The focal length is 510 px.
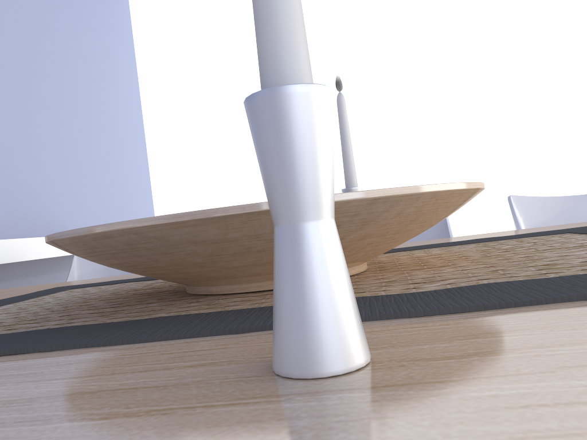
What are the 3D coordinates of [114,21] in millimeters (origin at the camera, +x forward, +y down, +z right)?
(3119, -1219, -1095)

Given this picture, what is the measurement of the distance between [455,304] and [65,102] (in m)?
2.56

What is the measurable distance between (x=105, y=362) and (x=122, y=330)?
8cm

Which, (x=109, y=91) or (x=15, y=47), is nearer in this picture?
(x=15, y=47)

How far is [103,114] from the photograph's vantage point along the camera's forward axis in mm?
2834

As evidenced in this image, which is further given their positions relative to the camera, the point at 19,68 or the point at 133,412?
the point at 19,68

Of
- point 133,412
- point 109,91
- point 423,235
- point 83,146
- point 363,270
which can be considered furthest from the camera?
point 109,91

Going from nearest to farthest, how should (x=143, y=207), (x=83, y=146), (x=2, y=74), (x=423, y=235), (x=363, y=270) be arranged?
(x=363, y=270) → (x=423, y=235) → (x=2, y=74) → (x=83, y=146) → (x=143, y=207)

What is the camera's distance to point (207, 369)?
0.81 ft

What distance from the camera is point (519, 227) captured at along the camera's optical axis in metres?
1.21

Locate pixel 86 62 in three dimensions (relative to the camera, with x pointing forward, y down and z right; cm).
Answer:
(272, -84, -111)

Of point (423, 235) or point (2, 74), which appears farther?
point (2, 74)

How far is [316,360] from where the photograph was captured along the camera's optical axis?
0.21 meters

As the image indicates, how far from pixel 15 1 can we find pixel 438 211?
2377 mm

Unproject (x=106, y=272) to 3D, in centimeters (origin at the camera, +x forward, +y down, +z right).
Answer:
(146, 15, -54)

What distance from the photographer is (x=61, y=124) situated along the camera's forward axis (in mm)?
2421

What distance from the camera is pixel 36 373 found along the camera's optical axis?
28 cm

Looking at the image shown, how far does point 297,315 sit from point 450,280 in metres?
0.25

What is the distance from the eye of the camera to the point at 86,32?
276cm

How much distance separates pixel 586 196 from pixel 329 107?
4.26ft

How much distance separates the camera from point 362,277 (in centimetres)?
54

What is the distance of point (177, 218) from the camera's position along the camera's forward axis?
0.38 m

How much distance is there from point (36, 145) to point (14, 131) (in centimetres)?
14
